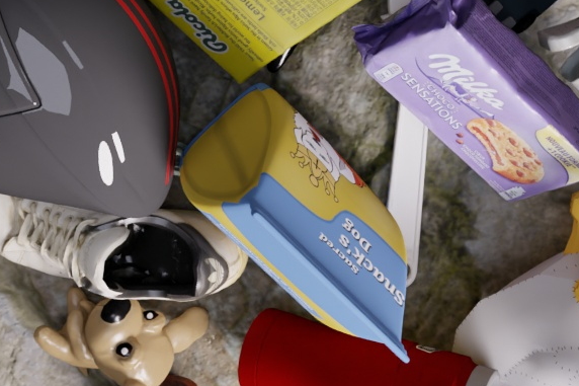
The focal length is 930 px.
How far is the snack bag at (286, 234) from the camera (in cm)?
67.0
